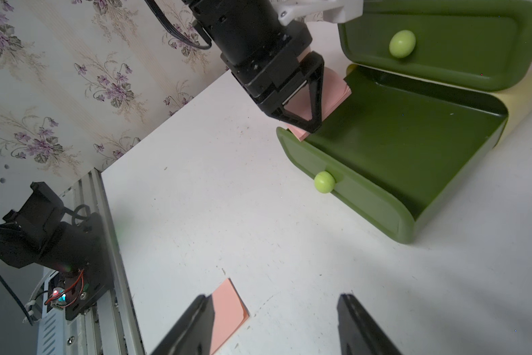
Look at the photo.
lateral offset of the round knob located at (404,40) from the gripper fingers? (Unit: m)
right 0.131 metres
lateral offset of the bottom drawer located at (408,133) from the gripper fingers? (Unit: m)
right 0.179 metres
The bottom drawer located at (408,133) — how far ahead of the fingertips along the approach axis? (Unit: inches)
roughly 9.0 inches
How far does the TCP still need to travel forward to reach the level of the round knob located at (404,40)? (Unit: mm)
roughly 198 millimetres
